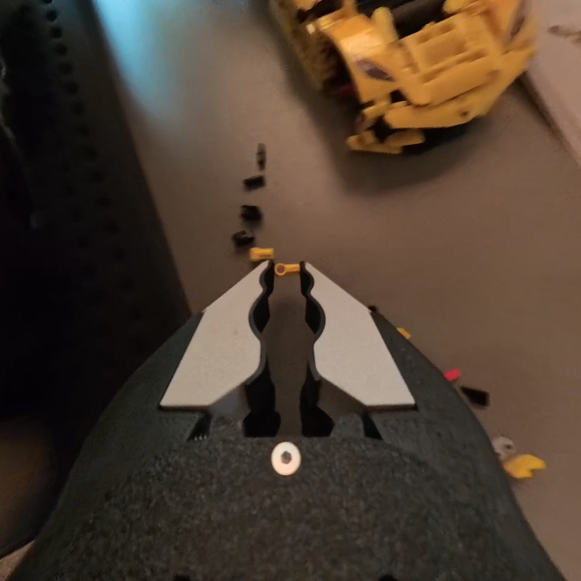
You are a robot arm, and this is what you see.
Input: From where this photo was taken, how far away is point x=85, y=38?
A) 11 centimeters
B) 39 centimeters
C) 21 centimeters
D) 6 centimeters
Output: C) 21 centimeters
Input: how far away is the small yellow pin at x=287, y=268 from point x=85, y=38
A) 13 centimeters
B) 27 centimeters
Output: B) 27 centimeters
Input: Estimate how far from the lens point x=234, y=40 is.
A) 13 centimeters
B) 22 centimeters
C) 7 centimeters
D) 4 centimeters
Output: B) 22 centimeters
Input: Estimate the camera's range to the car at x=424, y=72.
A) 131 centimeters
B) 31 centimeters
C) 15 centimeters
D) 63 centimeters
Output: C) 15 centimeters
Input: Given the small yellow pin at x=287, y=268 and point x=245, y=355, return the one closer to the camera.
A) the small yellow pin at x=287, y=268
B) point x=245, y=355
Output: B) point x=245, y=355
